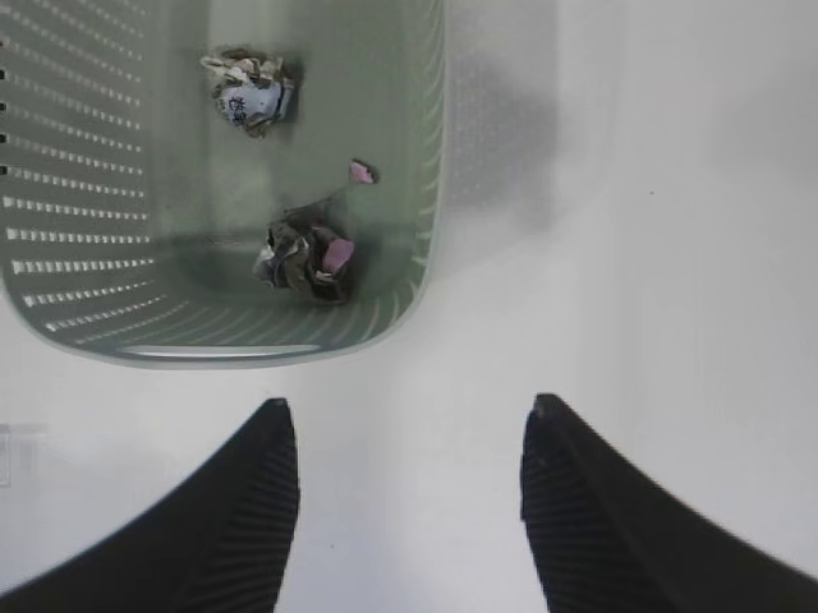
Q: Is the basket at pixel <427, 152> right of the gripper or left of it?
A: right
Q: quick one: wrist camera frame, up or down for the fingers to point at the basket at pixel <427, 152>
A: up
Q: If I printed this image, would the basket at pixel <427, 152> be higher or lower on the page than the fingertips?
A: higher
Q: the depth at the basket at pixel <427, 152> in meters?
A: 0.280
